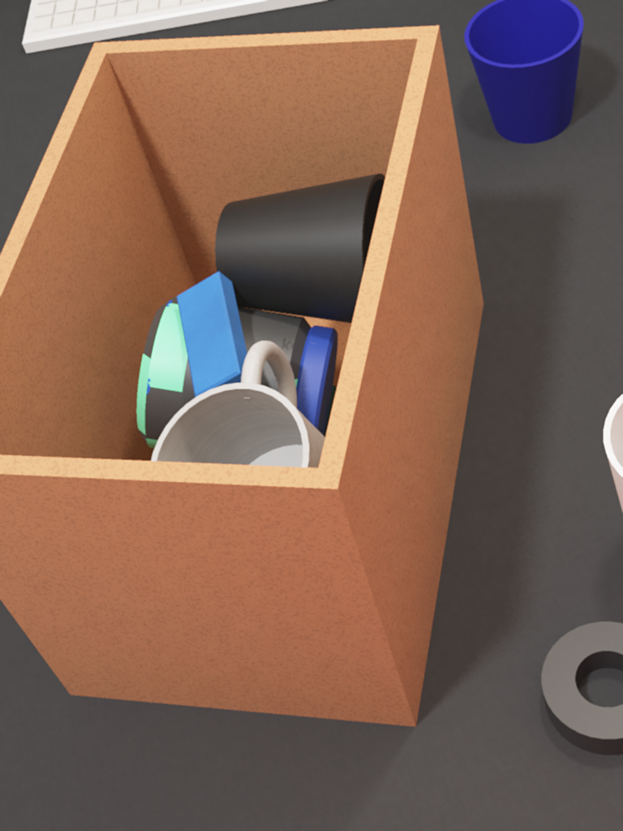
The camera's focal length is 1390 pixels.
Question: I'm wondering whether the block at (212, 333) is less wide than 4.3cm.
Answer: yes

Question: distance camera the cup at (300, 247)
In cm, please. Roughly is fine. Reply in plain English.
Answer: Roughly 74cm from the viewpoint.

